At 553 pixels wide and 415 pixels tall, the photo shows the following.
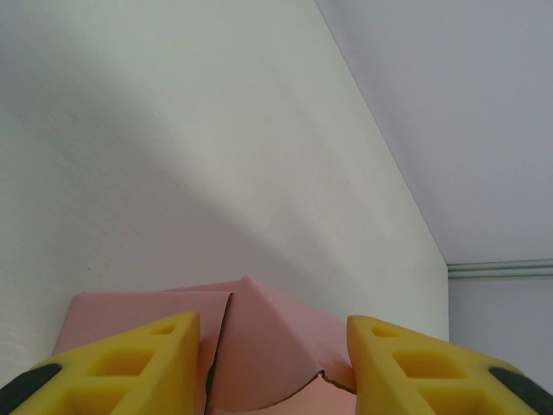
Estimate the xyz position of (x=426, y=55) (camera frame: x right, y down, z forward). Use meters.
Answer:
(0.222, -0.220, 0.488)

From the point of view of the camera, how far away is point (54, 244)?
14.8 centimetres

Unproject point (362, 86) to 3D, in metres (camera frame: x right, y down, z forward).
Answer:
(0.147, -0.199, 0.558)

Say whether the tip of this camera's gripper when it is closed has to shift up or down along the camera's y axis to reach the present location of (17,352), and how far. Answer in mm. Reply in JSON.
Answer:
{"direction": "down", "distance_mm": 23}

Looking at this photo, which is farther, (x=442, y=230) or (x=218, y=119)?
(x=442, y=230)

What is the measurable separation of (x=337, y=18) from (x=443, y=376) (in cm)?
51.8

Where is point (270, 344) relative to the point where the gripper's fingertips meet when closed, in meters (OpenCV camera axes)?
(-0.003, 0.002, -0.002)

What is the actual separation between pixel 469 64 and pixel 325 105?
25.3 cm

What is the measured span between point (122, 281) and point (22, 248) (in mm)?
46

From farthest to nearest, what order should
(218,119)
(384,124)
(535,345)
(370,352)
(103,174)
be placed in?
(535,345)
(384,124)
(218,119)
(103,174)
(370,352)

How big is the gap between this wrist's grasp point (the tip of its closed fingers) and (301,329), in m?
0.006

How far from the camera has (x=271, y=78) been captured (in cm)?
30.7

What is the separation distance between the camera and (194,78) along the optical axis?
231 mm

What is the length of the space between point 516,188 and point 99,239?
0.71 m

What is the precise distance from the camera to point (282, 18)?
1.113 feet

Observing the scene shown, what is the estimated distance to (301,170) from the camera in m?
0.32

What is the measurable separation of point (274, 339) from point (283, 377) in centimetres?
1.0

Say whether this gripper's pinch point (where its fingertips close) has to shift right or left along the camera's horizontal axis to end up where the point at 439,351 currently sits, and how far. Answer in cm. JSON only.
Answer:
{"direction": "right", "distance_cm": 3.3}

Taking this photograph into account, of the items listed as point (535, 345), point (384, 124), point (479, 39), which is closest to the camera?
point (479, 39)

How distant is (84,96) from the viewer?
16.9cm

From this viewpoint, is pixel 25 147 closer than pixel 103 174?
Yes

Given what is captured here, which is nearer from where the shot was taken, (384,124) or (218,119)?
(218,119)

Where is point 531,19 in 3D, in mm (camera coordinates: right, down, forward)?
(318, -231, 414)

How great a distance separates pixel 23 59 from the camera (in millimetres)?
149

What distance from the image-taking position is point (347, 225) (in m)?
0.39

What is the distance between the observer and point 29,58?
15.1cm

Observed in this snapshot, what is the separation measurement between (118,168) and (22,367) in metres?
0.10
